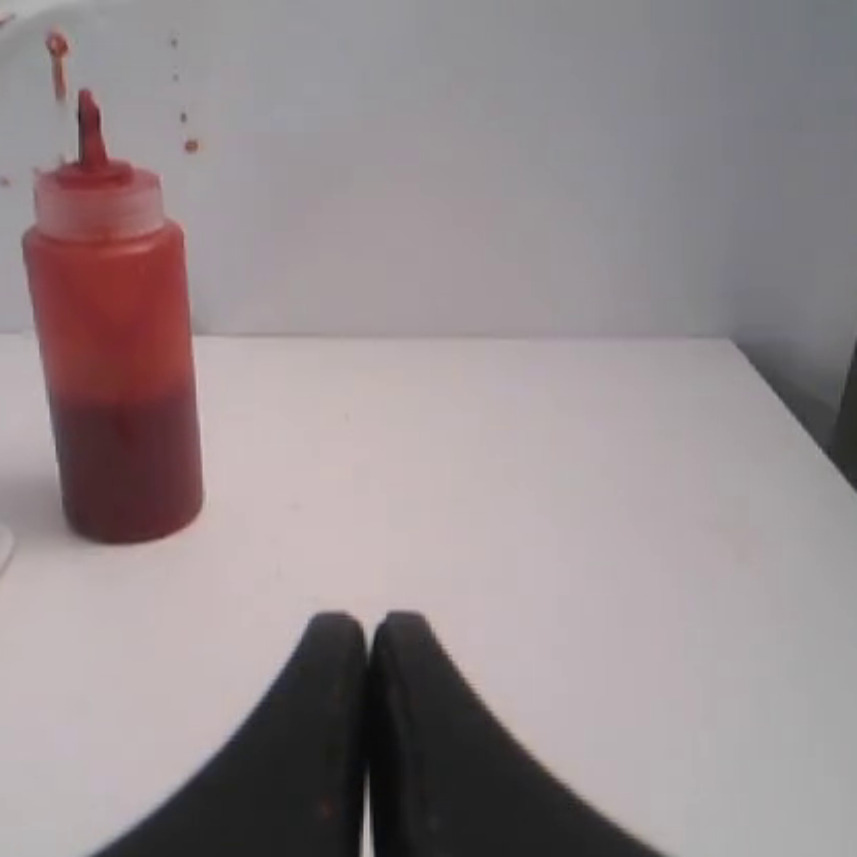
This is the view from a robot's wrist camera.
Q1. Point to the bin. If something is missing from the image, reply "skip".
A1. skip

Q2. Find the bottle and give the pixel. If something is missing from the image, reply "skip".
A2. x=112, y=370

